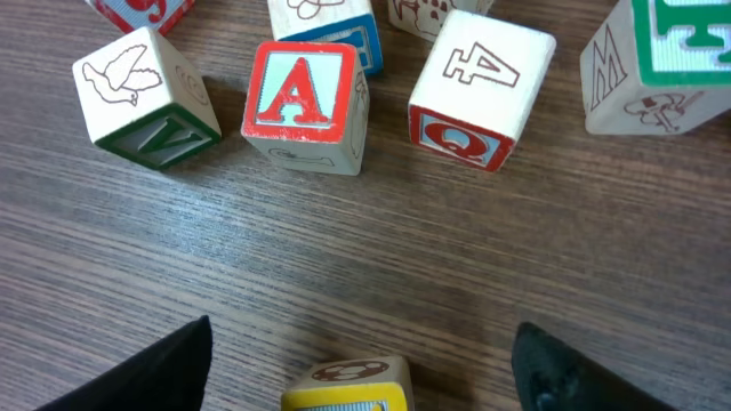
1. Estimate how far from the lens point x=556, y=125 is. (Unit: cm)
12.5 centimetres
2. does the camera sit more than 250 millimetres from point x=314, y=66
no
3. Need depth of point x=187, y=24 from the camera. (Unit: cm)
15.6 centimetres
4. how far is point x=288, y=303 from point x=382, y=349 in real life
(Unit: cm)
3.5 centimetres
